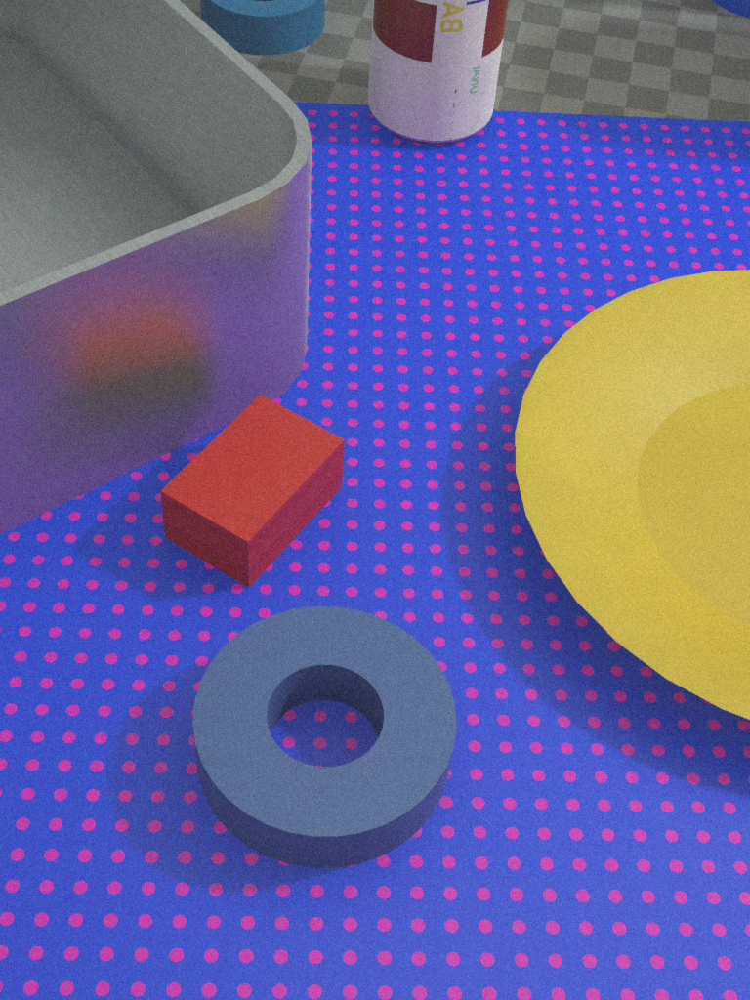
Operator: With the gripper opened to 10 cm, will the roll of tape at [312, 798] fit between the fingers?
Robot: yep
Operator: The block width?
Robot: approximately 4.0 cm
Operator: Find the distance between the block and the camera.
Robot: approximately 42.0 cm
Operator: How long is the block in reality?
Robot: approximately 5.6 cm
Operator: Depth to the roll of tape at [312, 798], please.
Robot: approximately 36.0 cm
